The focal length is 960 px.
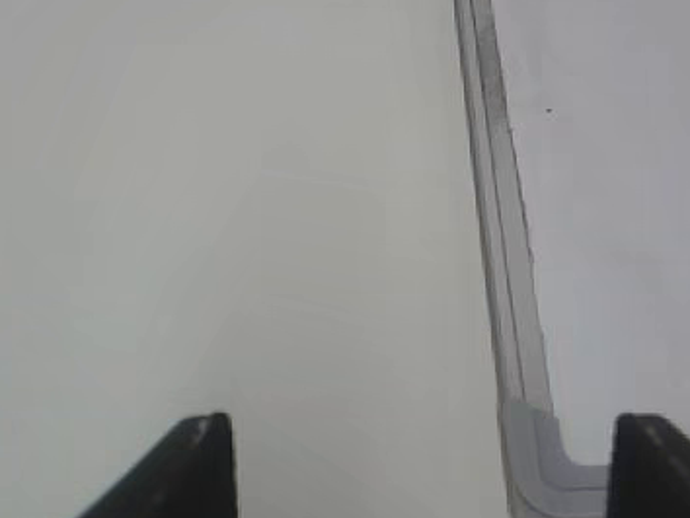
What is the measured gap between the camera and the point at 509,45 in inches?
19.62

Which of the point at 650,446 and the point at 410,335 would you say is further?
the point at 410,335

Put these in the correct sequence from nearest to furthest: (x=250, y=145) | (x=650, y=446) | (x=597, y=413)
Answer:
(x=650, y=446)
(x=597, y=413)
(x=250, y=145)

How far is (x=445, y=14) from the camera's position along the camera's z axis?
1.725 ft

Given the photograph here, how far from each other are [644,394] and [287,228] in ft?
0.570

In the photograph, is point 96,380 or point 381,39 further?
point 381,39

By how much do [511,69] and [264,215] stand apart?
0.493 ft

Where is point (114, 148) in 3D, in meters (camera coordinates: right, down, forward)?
(-0.116, -0.055, 0.485)

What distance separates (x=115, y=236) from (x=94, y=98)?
99mm

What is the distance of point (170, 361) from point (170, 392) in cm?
1.5

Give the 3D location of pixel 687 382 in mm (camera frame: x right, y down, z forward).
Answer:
(133, 48, 371)

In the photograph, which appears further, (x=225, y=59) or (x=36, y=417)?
(x=225, y=59)

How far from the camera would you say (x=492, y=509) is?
0.353 meters

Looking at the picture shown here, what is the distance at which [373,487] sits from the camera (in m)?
0.363

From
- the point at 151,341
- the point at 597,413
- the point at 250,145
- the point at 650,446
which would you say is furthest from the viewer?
the point at 250,145

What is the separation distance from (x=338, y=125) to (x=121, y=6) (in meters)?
0.165

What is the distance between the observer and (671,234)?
1.360ft

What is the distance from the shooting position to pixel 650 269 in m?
0.405

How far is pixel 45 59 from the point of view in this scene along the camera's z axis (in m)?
0.532

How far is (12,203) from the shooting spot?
469 mm

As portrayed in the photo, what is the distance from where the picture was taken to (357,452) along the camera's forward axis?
372mm

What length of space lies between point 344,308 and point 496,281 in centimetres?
6.6

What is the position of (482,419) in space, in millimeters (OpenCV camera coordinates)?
(54, 63, 375)
